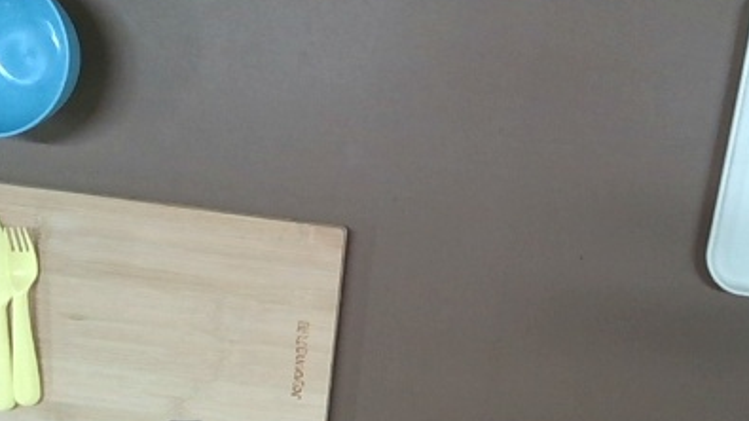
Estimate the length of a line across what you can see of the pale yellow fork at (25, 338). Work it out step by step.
Real size ~ 15.5 cm
Endpoints: (19, 227), (29, 403)
Apparent size = sqrt((29 - 19)**2 + (403 - 227)**2) = 176 px
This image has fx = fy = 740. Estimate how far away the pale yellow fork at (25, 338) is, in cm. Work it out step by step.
Depth = focal length * real size / apparent size = 740 * 15.5 / 176 = 65.2 cm
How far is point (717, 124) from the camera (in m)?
0.62
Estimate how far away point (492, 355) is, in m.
0.65
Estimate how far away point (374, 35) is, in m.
0.61
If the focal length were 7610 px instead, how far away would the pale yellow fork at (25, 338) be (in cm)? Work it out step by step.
Depth = focal length * real size / apparent size = 7610 * 15.5 / 176 = 670.2 cm
